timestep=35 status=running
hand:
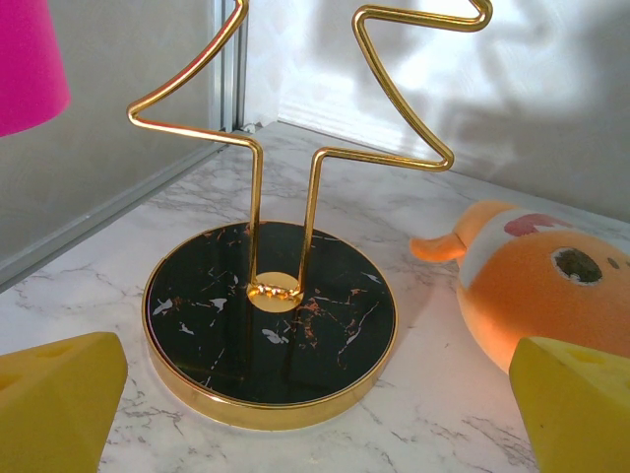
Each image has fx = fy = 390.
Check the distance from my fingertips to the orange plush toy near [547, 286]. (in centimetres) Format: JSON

{"value_cm": 14.1}

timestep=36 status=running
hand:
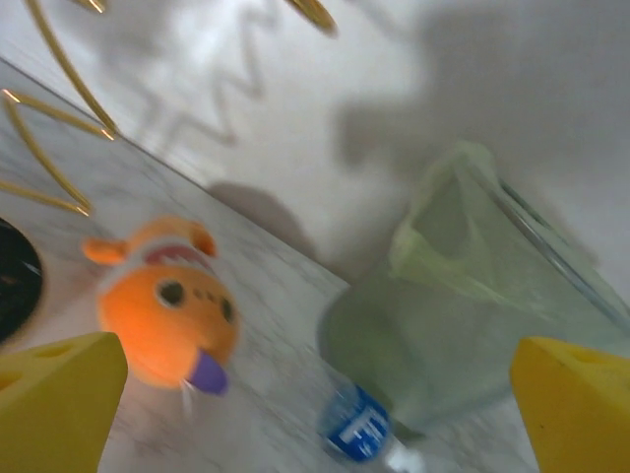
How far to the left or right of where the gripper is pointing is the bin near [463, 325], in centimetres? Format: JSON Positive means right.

{"right_cm": 13.7}

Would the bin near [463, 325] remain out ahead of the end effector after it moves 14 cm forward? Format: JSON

{"value": true}

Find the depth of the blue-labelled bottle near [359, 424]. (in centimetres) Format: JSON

{"value_cm": 36.7}

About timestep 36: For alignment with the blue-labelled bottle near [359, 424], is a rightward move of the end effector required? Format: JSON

{"value": true}

